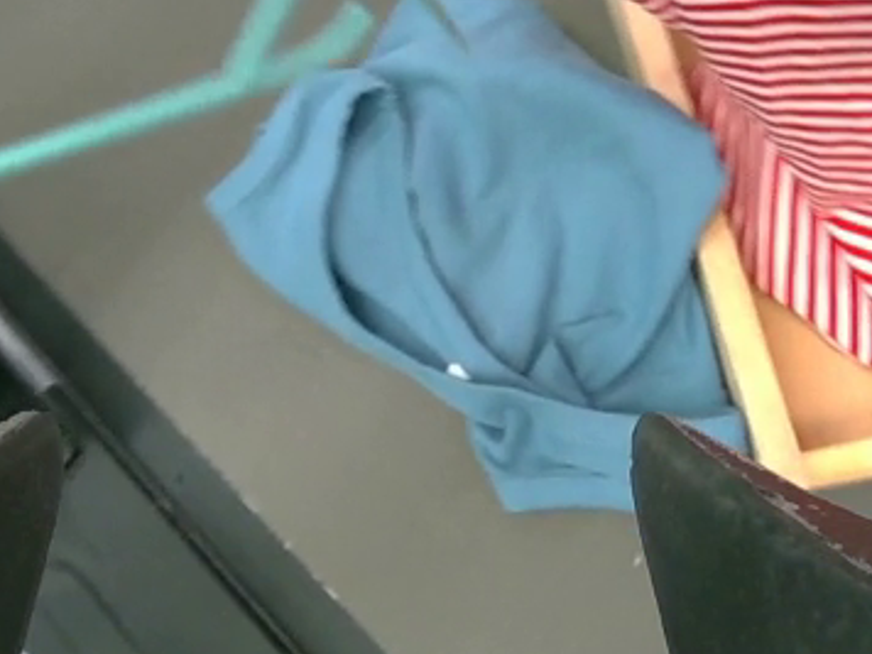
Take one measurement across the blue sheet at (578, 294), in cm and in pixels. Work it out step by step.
Real size: about 28.4 cm
Opposite edges: (337, 69), (742, 447)
Size in pixels = sqrt((742 - 337)^2 + (447 - 69)^2) = 554 px
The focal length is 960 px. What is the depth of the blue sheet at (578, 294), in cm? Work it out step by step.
Depth = focal length * real size / size in pixels = 960 * 28.4 / 554 = 49.2 cm
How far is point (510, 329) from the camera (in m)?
0.497
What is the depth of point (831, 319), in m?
0.442
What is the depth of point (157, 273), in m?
0.589
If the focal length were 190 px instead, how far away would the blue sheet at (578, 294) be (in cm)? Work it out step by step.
Depth = focal length * real size / size in pixels = 190 * 28.4 / 554 = 9.7 cm
